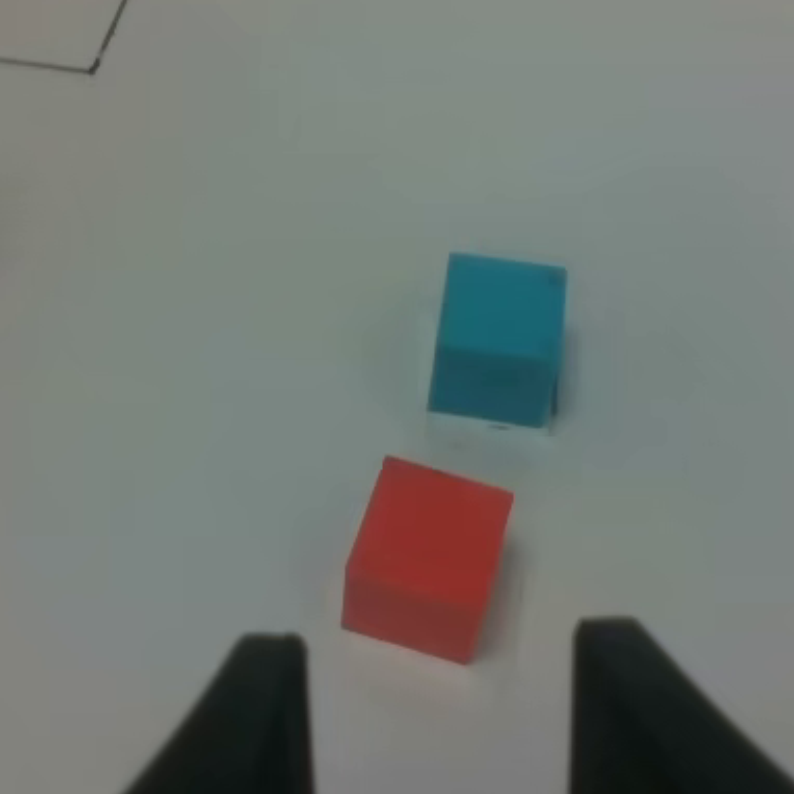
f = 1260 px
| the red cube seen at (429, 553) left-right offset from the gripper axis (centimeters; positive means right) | +1.6 |
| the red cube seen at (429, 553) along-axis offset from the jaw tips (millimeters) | 215 |
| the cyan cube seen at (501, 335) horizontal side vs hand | right |
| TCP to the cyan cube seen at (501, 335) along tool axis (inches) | 11.1 |
